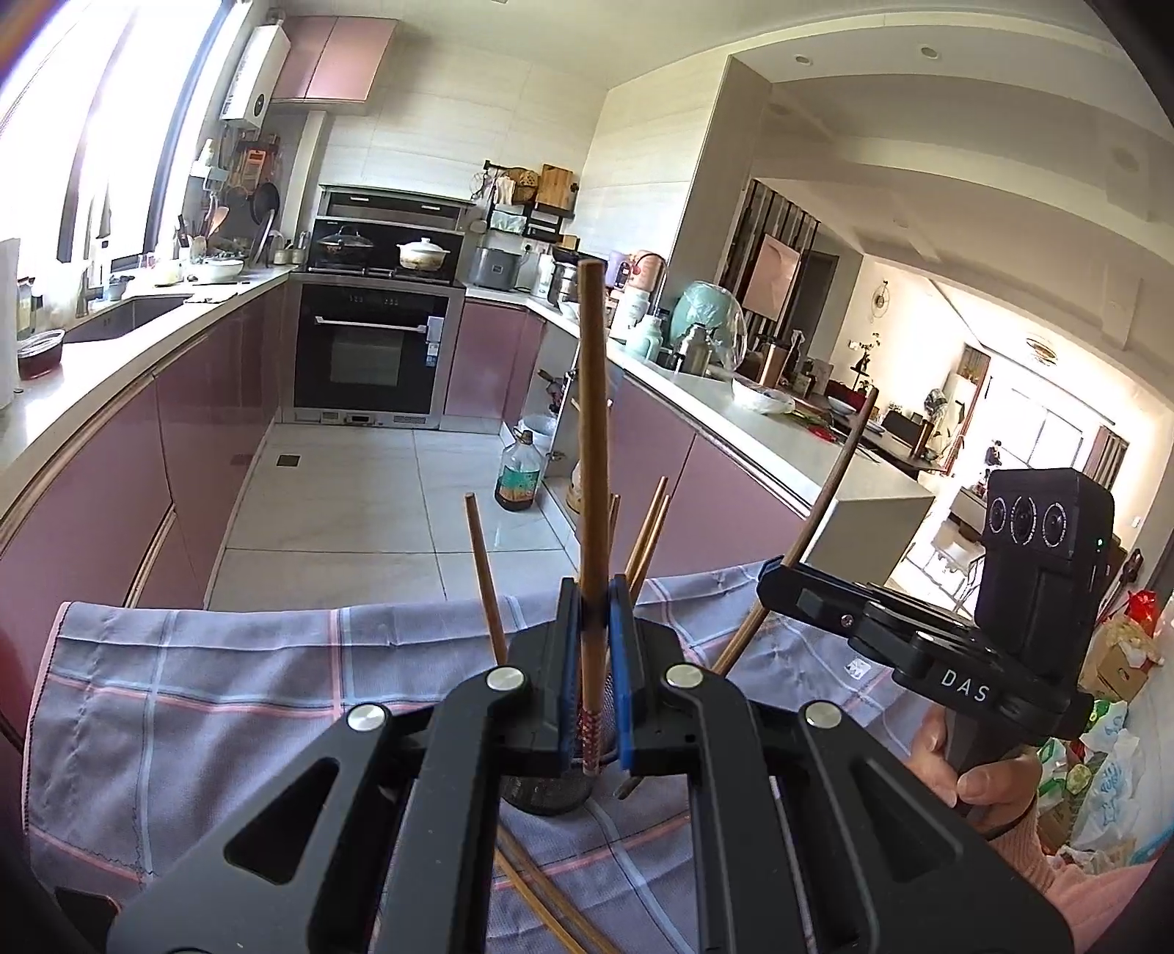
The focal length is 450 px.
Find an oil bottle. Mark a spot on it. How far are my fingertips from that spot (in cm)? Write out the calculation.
Where the fingertips would meet: pixel (590, 591), depth ≈ 13.1 cm
Oil bottle: pixel (519, 481), depth ≈ 187.8 cm
Forward = object depth - fingertip depth = 187.8 - 13.1 = 174.7 cm
Right of the fingertips ≈ -29.7 cm
Down from the fingertips ≈ -0.6 cm
Straight-line distance = sqrt(forward^2 + right^2 + down^2) = sqrt(174.7^2 + (-29.7)^2 + (-0.6)^2) = 177.2 cm
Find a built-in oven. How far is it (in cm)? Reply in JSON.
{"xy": [367, 359], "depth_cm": 202.6}
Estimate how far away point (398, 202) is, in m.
2.049
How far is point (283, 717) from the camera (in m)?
0.235
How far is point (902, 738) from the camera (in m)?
0.348
